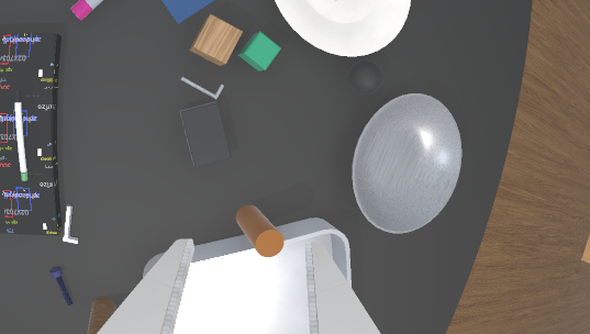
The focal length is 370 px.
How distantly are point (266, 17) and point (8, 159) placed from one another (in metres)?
0.327

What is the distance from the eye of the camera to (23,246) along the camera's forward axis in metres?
0.347

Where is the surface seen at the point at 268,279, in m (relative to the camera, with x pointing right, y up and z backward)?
(-0.034, -0.146, -0.469)

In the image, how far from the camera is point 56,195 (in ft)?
1.125

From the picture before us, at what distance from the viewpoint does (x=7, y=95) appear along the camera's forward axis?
295 mm

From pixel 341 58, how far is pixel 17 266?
1.554 ft

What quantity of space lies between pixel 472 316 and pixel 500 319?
33.4 cm

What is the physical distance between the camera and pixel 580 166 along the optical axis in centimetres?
200.8

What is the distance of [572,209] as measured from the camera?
6.777 feet

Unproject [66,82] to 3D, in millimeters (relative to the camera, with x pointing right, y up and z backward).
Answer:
(-241, 86, -336)

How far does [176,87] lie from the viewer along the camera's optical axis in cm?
38.3

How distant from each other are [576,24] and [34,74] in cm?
260.1

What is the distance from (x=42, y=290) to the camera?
0.363 meters

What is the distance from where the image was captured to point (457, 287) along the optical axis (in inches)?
24.73
